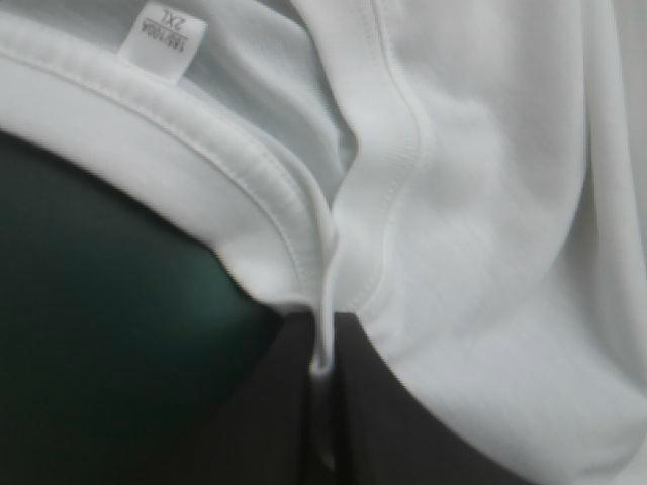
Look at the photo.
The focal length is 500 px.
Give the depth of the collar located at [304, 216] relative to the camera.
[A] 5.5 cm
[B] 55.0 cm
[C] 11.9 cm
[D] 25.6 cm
[C]
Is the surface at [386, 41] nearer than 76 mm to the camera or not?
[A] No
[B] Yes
[A]
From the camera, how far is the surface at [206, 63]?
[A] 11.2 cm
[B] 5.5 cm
[A]
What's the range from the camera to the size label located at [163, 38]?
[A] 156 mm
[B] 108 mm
[B]
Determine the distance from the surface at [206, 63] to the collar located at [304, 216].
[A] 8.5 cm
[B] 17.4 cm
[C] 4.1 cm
[C]
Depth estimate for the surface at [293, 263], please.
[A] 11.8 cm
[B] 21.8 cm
[A]
